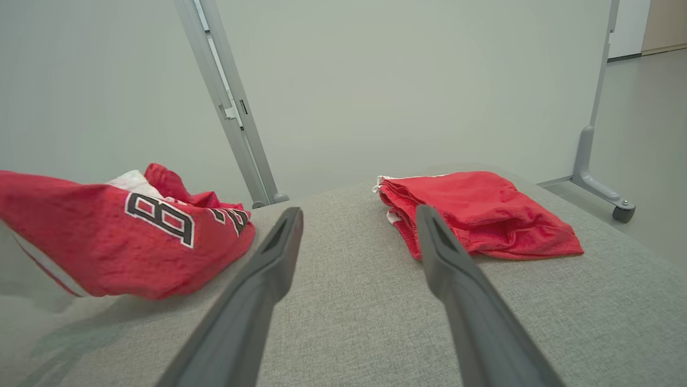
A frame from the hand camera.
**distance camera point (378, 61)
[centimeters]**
60.1 centimeters, roughly.

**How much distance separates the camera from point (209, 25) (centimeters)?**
It's 53.2 centimeters away.

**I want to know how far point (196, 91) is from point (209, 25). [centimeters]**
Looks like 13.1 centimeters.

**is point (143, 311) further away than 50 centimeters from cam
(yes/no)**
no

